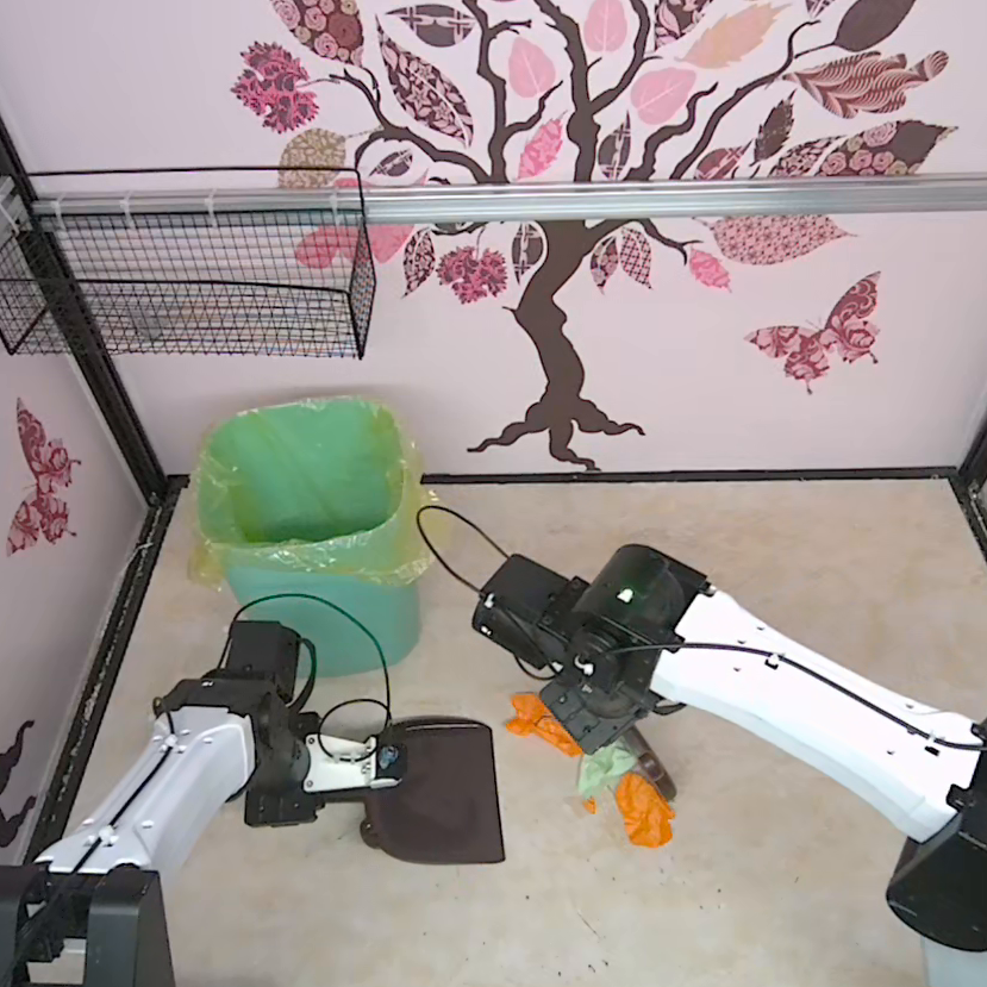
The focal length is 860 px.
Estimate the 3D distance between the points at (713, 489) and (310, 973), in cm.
79.2
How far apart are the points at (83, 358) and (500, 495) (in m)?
0.553
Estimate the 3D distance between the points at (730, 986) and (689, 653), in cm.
47.8
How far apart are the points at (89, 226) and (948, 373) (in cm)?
108.2
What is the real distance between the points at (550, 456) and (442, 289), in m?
0.301
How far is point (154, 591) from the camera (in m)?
1.113
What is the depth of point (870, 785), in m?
0.490
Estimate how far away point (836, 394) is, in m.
1.194
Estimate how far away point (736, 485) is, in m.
1.226
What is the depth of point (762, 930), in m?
0.852
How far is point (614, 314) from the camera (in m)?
1.090
